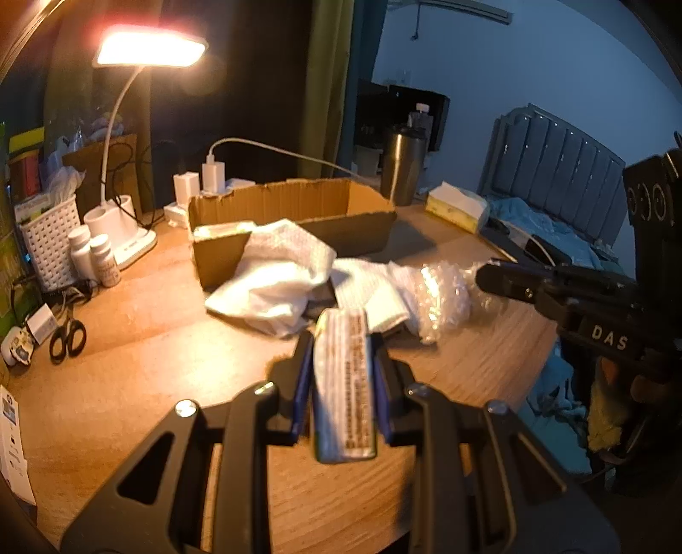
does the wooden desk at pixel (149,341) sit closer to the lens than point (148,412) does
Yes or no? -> No.
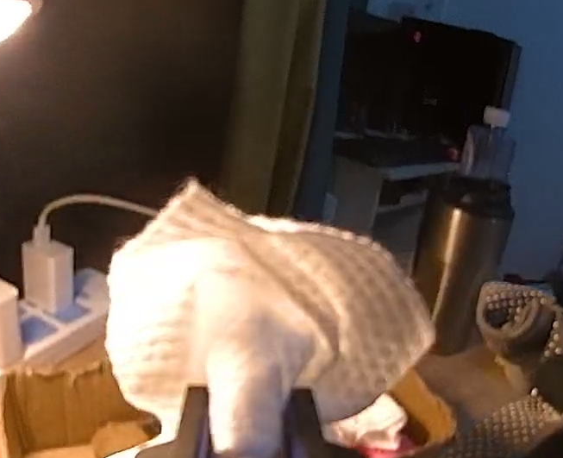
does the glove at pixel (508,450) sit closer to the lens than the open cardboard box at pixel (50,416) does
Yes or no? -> Yes.
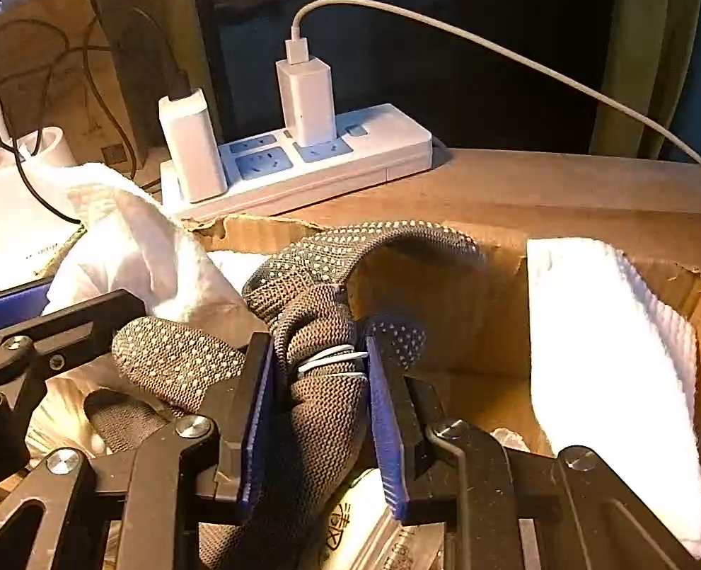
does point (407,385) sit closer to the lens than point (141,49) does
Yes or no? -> Yes.
